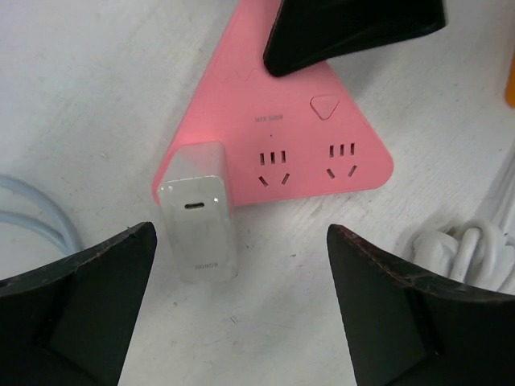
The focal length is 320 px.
- In mm, what are the coordinates of the small white plug in a camera-aligned frame (x right, y down, z forward) whose origin is the gripper's fingertip point?
= (-19, -17, -15)
